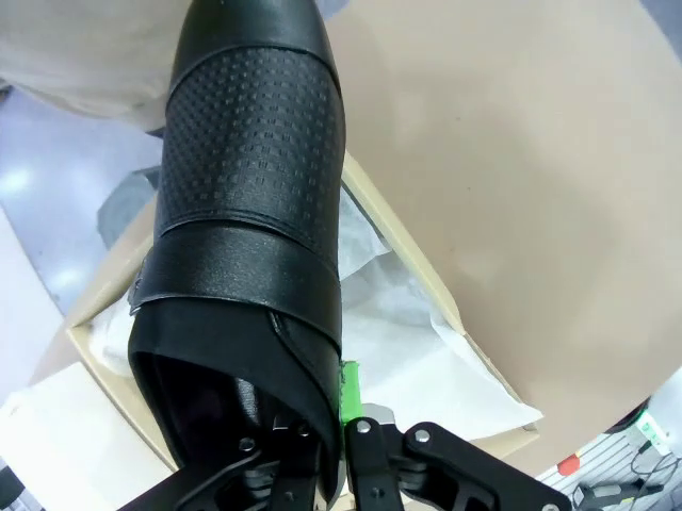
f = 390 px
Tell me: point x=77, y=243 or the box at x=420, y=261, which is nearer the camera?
box at x=420, y=261
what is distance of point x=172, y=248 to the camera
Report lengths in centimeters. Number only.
10.0
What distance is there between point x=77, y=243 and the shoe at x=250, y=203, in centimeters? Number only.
196.9
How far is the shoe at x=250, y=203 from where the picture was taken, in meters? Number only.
0.104
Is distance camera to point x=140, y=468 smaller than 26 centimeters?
No.
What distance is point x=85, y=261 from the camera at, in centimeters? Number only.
161.9
